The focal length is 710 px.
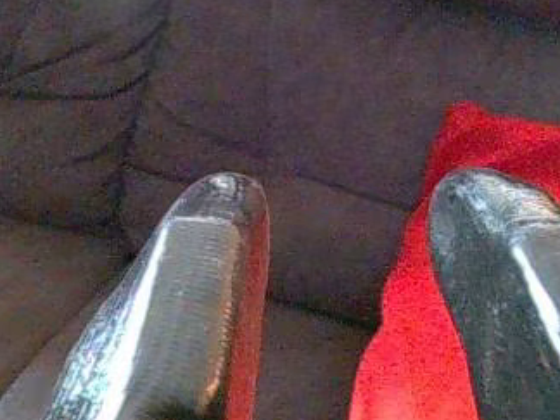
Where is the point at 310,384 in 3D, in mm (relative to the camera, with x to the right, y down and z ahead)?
(25, 137, 568)

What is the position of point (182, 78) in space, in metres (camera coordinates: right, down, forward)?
(-0.095, -0.129, 0.679)

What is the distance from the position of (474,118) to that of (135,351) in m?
0.570

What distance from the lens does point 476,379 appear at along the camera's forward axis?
85mm

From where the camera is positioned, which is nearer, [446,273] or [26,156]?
[446,273]

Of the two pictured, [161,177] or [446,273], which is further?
[161,177]

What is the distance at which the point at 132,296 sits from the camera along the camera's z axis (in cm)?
6.7

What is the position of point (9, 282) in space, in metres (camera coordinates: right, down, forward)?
(-0.243, 0.064, 0.645)

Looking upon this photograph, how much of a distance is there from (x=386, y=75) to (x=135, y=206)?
286 millimetres

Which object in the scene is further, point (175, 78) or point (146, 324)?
point (175, 78)

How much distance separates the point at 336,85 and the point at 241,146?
0.359ft

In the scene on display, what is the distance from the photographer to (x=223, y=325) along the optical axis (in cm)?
6.3

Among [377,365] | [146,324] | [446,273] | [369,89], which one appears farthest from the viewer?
[369,89]

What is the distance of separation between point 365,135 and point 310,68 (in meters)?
0.080

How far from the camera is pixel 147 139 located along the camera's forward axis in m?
0.703

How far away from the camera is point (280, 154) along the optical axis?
2.155 feet

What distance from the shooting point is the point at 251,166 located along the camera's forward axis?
0.667 m

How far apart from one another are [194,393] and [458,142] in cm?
56.6

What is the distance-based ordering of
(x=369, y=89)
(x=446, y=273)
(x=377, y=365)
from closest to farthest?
(x=446, y=273) → (x=377, y=365) → (x=369, y=89)

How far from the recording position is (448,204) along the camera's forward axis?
0.309 feet

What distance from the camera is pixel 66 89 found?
69.4 cm

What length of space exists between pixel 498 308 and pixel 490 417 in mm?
14

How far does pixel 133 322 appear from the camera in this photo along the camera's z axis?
63 mm
